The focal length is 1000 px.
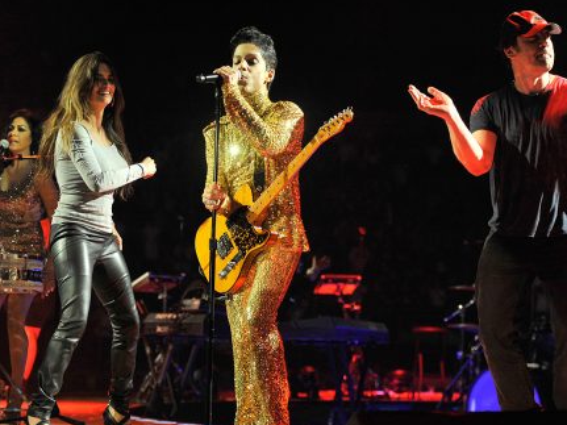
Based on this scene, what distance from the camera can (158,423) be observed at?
7.81 metres

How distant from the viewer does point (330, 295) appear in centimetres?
1112

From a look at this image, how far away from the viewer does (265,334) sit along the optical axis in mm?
4894

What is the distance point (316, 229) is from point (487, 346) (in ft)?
29.5

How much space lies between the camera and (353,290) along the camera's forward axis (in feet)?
35.1

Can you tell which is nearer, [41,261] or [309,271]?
[41,261]

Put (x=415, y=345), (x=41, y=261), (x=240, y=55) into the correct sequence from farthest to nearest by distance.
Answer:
(x=415, y=345) > (x=41, y=261) > (x=240, y=55)

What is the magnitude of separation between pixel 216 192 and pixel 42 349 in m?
6.53

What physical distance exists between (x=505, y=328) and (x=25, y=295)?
457 centimetres

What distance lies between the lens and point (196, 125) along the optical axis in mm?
11397

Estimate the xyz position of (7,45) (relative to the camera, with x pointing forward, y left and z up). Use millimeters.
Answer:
(10242, 2814, 1702)

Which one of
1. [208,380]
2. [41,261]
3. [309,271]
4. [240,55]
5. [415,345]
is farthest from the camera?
[415,345]

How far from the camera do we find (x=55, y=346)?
5.15m

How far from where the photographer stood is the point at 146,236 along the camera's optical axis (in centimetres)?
1182

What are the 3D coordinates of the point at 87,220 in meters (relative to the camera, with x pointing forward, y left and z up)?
(5.22, 1.02, -0.04)

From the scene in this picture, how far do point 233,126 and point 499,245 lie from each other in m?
1.68

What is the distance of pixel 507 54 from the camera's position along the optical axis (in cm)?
423

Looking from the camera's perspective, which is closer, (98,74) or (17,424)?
(98,74)

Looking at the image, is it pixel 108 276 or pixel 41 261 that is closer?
pixel 108 276

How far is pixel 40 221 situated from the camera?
298 inches

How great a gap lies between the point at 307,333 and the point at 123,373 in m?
2.62

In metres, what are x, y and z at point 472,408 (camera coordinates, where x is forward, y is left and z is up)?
(7.16, -1.35, -1.40)

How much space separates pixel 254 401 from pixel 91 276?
1.08 meters
